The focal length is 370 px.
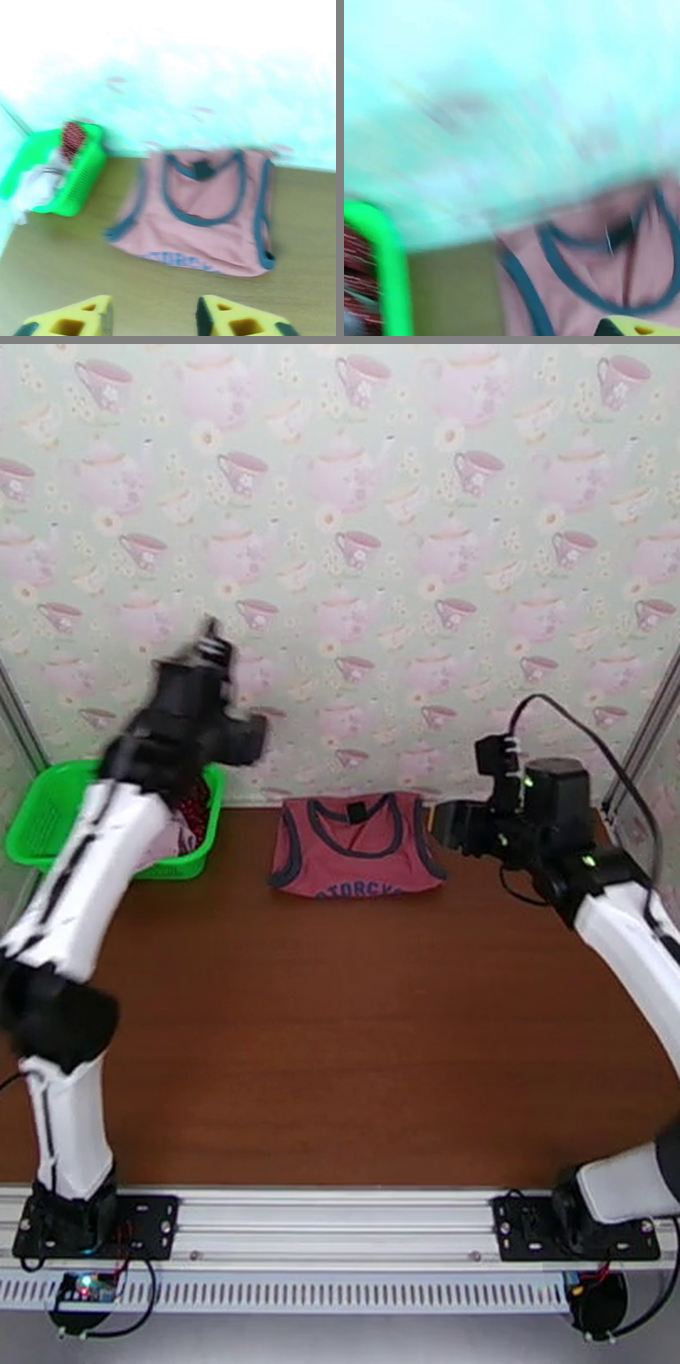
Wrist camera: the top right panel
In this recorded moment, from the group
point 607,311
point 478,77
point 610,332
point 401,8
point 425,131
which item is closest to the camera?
point 610,332

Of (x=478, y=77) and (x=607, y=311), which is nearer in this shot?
(x=478, y=77)

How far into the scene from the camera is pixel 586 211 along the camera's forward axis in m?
0.492

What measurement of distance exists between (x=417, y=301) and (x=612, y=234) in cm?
25.8

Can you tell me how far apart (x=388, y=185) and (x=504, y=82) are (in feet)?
0.598

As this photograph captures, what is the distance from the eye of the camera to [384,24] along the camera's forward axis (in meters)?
0.258

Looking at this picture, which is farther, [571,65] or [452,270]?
[452,270]

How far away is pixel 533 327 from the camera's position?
15.89 inches

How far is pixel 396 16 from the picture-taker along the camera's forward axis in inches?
10.04

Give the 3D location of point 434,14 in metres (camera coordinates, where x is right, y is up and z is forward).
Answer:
(-0.057, 0.117, 0.264)

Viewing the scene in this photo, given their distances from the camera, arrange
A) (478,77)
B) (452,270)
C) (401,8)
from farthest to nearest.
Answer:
(452,270)
(478,77)
(401,8)

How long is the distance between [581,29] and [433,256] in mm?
331

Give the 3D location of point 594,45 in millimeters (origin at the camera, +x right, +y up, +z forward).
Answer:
(80, 112, 329)

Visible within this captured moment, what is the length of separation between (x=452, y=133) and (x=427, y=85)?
6.9cm

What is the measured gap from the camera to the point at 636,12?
12.12 inches

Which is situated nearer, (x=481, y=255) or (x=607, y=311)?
(x=607, y=311)

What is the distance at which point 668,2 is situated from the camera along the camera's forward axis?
305mm

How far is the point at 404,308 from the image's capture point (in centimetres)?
34.5

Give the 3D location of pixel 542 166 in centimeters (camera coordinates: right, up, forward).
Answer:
(3.7, 0.1, 45.7)

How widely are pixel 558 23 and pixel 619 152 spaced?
0.229 metres

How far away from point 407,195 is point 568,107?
21.4cm

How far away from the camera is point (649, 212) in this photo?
0.468 m

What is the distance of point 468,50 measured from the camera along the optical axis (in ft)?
0.982
